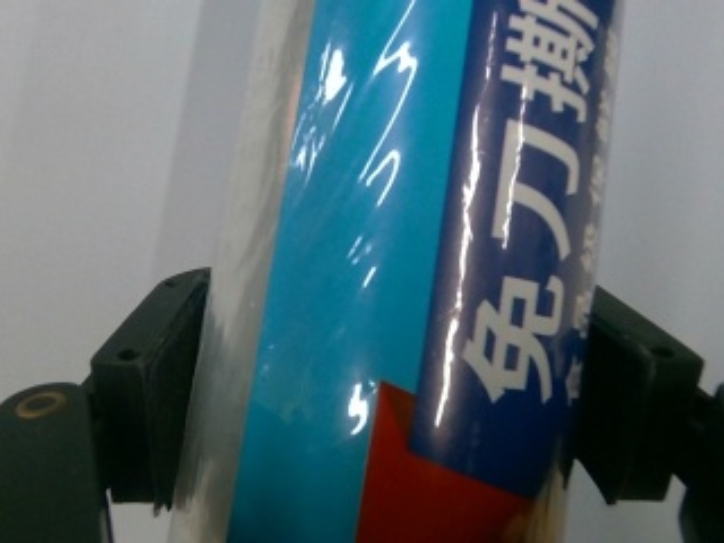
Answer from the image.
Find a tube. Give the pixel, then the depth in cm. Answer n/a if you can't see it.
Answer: x=383, y=281, 5 centimetres
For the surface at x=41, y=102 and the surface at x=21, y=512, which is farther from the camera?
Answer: the surface at x=41, y=102
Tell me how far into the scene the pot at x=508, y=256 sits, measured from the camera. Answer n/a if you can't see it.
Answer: n/a
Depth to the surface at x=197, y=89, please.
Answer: 12 centimetres
